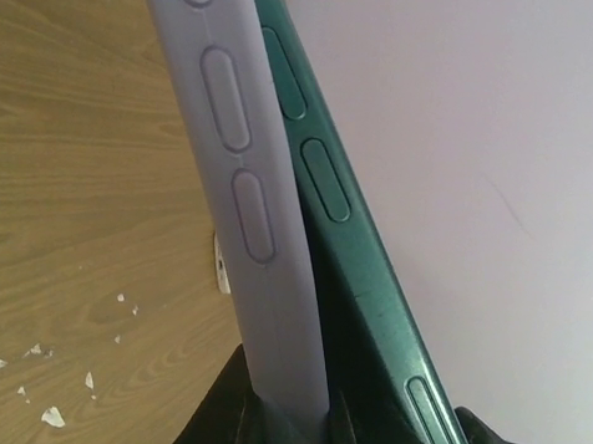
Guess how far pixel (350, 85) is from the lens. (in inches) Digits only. 27.7
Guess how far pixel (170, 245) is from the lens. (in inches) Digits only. 17.1
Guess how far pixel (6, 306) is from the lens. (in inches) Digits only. 11.1
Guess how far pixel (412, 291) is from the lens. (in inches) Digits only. 28.2
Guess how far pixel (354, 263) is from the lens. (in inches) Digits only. 2.8
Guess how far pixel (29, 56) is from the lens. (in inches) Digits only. 11.1
